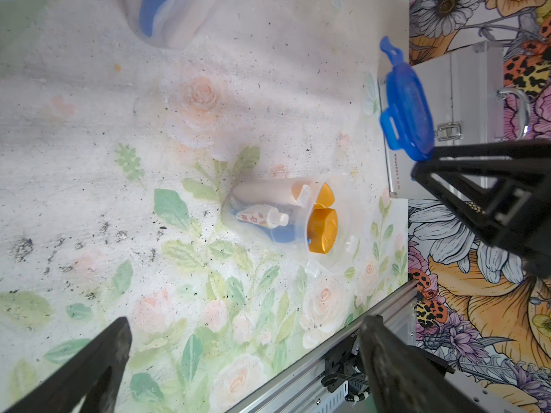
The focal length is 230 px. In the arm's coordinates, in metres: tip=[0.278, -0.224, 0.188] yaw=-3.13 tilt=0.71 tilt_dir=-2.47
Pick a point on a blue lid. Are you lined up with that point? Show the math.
Blue lid: at (407, 110)
Going straight down, the gripper lands at: (152, 243)
Gap right in the picture ≈ 0.164 m
Gap up in the picture ≈ 0.112 m
Picture right, in the arm's axes = (cos(yaw), sin(yaw)) = (cos(-3.13), sin(-3.13)) = (-1.000, -0.012)
Picture up, in the arm's axes = (-sin(yaw), cos(yaw)) = (0.012, -1.000)
Move = gap right * picture right + gap up * picture up = 0.164 * (-1.000, -0.012) + 0.112 * (0.012, -1.000) = (-0.163, -0.114) m
Goal = tip + move = (0.278, -0.224) + (-0.163, -0.114) = (0.115, -0.338) m
Distance to move = sqrt((-0.163)^2 + (-0.114)^2) = 0.199 m
Lined up (within 0.02 m)? 0.199 >= 0.02, so no
